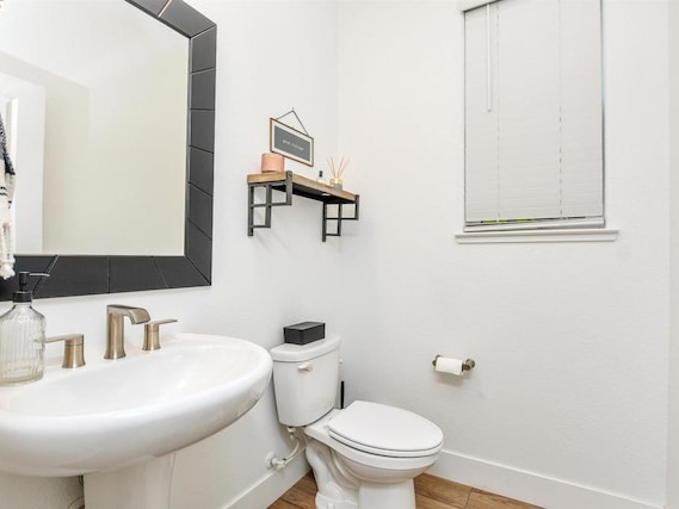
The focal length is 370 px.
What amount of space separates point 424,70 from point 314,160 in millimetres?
717

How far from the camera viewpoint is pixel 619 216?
4.70 ft

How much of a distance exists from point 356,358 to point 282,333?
0.57 meters

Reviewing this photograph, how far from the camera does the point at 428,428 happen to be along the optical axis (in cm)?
140

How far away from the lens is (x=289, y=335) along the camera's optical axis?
1565 millimetres

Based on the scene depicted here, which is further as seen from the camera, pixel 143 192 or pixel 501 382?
pixel 501 382

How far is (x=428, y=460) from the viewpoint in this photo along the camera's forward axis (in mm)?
1276

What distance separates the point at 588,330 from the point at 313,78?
67.7 inches

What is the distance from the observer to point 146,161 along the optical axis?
43.9 inches

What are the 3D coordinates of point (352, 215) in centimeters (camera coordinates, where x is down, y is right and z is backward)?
(-22, 7, -202)

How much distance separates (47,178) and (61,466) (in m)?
0.68

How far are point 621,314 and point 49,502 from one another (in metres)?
1.92

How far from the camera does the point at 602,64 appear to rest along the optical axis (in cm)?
147

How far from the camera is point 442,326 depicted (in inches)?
69.9

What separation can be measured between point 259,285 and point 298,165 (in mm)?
623

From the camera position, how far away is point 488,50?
1.68 metres

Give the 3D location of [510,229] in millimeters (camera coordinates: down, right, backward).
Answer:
(-113, 770, -1632)

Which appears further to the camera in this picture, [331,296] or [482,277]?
[331,296]

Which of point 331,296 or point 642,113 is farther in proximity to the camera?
point 331,296

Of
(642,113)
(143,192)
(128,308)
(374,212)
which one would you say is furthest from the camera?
(374,212)

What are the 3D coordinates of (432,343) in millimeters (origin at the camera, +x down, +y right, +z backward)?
(441, 461, -1793)

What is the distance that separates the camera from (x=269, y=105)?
156 centimetres

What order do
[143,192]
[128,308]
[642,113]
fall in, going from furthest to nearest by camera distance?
[642,113] > [143,192] > [128,308]
